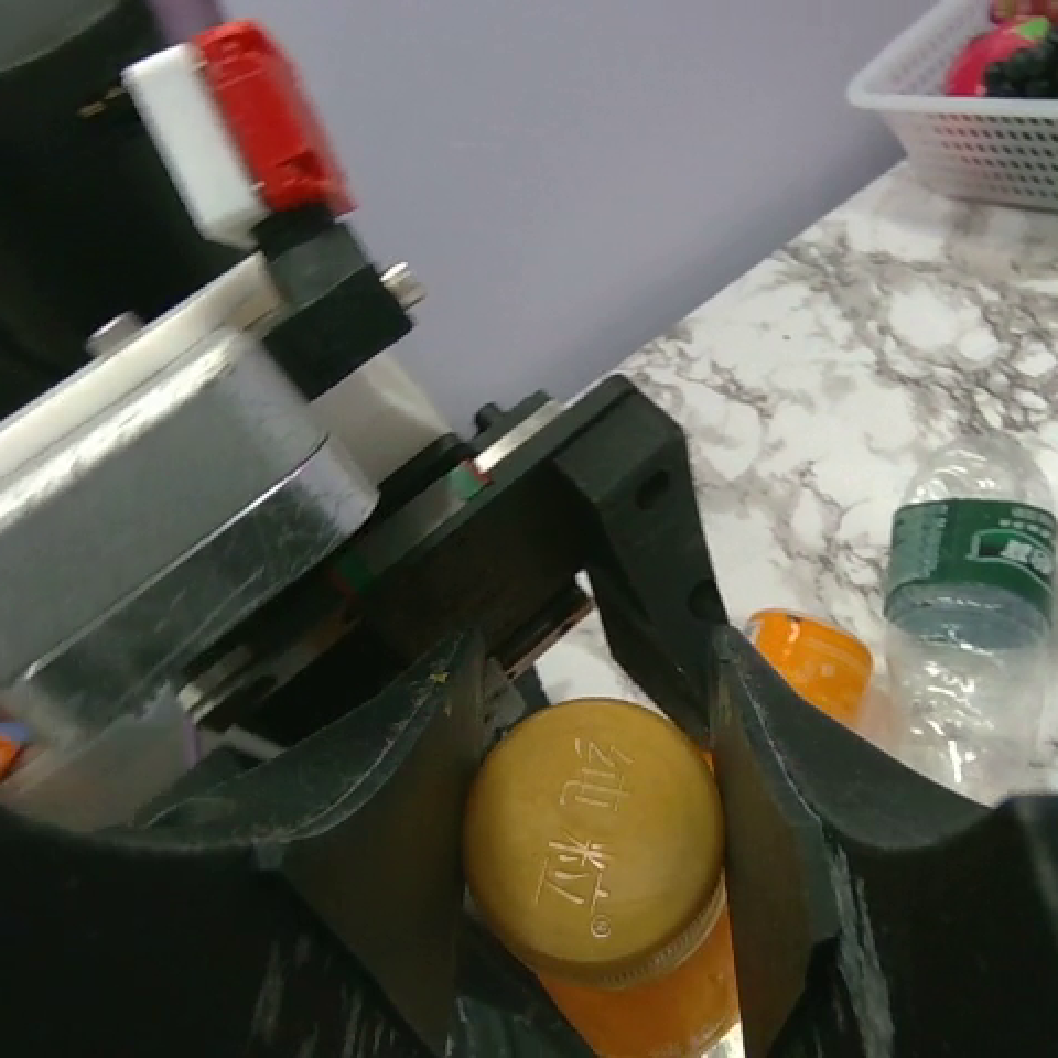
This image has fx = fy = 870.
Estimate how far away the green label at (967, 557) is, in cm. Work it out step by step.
Real span: about 7.1 cm
Endpoints: (890, 556), (1053, 560)
Span in pixels = sqrt((1053 - 890)^2 + (560 - 556)^2) = 163 px
Depth = focal length * real span / span in pixels = 870 * 7.1 / 163 = 37.9 cm
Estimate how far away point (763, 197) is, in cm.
75.1
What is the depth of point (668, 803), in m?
0.11
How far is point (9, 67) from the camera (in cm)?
11.8
